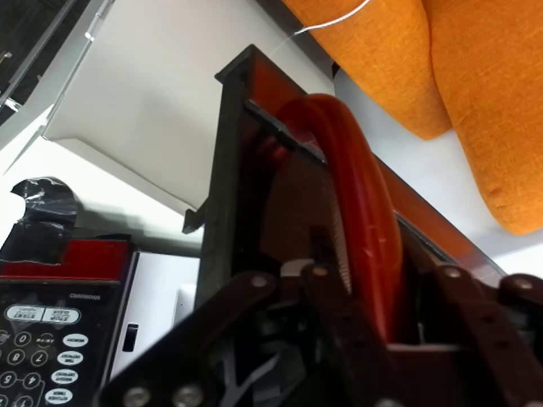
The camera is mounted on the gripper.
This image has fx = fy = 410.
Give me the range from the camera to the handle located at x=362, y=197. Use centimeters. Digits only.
14.9

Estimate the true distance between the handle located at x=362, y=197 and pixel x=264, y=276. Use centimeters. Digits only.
4.9

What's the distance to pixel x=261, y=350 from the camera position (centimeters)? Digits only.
12.0

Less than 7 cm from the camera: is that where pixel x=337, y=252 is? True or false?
false

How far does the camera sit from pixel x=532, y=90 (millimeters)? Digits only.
632

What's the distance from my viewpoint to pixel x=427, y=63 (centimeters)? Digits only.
76.4

